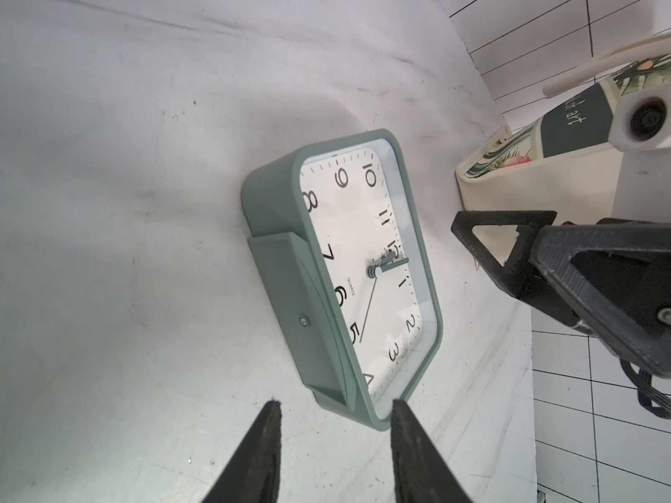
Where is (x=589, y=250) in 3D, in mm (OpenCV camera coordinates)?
(123, 0, 140)

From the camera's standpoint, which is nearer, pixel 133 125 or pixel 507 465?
pixel 133 125

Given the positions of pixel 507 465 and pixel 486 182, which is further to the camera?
pixel 507 465

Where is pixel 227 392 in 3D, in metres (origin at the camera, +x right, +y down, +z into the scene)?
(-0.051, 0.062, 0.131)

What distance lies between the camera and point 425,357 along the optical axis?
7.59 inches

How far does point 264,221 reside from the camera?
0.134m

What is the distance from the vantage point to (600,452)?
0.559 meters

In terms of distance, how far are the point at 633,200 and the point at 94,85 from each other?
282mm

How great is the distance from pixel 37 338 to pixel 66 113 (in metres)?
0.071

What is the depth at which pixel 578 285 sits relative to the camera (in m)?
0.129

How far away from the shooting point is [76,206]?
96mm

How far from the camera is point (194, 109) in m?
0.127

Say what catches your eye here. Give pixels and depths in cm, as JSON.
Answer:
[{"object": "clock", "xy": [348, 278], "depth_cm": 15.7}]

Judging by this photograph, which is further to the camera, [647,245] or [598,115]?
[598,115]

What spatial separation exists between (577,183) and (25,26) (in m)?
0.413

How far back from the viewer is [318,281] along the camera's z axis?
126 mm

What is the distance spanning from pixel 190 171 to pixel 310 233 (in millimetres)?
60

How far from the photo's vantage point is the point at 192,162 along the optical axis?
0.411ft
